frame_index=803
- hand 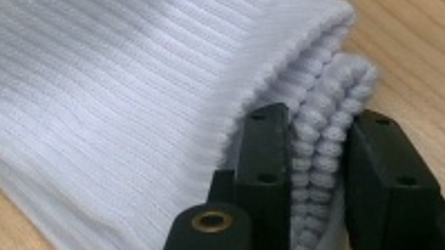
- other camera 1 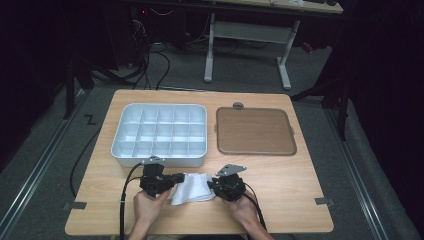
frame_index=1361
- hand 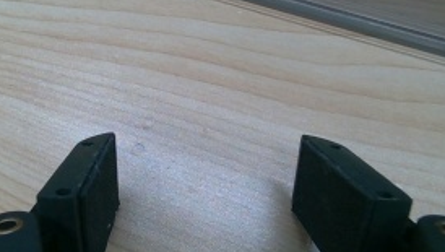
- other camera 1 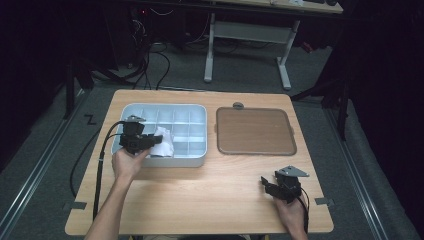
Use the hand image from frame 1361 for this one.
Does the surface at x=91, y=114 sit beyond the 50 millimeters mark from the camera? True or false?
true

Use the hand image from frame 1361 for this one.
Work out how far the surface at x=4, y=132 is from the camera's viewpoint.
roughly 113 millimeters

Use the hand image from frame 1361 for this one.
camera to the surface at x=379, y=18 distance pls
roughly 163 millimeters

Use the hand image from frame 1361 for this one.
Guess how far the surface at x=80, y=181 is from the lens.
roughly 67 millimeters

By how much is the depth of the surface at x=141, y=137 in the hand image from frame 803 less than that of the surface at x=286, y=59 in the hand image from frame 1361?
34 millimeters

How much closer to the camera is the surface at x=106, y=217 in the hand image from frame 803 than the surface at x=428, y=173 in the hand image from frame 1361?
22 millimeters

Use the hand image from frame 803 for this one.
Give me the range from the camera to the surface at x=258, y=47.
roughly 111 millimeters

